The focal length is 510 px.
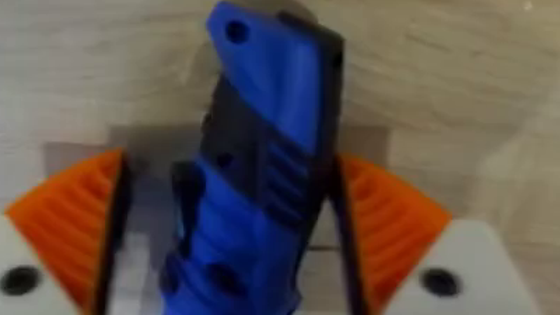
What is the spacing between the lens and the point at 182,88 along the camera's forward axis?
0.631 feet

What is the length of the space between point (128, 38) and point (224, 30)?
36 mm

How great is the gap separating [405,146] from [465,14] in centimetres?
5.4

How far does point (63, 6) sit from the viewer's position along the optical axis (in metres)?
0.17

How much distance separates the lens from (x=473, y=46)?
203 mm

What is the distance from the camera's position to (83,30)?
0.18 meters

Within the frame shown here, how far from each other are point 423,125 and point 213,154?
0.283ft

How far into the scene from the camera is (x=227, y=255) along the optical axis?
0.18 metres

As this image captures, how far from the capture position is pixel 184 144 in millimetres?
201

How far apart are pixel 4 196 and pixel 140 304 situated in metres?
0.08

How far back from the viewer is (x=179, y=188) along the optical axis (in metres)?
0.19

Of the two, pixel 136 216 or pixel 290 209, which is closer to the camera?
pixel 290 209

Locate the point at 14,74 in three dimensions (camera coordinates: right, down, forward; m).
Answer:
(-0.099, -0.031, 0.181)

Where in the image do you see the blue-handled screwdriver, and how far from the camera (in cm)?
[258, 172], 17.1 cm

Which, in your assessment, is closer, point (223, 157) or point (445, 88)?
point (223, 157)

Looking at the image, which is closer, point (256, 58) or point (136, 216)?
point (256, 58)

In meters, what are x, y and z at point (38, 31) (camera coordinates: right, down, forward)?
(-0.087, -0.046, 0.176)

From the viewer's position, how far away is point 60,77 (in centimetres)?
18.4
